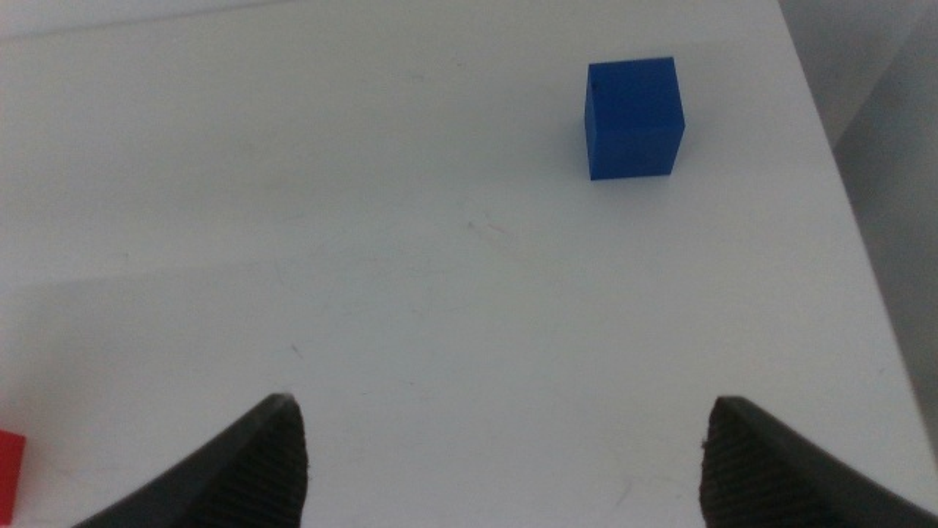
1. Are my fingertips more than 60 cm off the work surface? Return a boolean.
False.
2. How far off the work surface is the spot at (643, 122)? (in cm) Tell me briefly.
The spot at (643, 122) is 5.0 cm above the work surface.
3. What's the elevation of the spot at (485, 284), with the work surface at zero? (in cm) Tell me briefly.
Relative to the work surface, the height of the spot at (485, 284) is 0.0 cm.
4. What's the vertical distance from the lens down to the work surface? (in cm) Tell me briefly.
The lens's height over the work surface is 36.5 cm.
